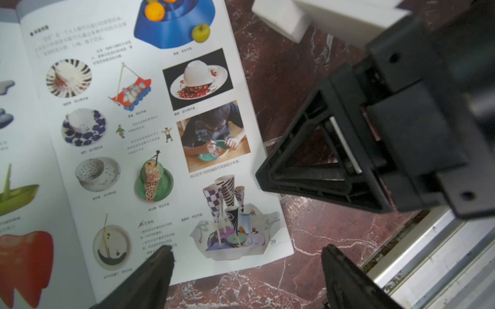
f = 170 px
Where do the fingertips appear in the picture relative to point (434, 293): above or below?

above

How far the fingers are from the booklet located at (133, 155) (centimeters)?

12.7

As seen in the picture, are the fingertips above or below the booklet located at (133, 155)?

below

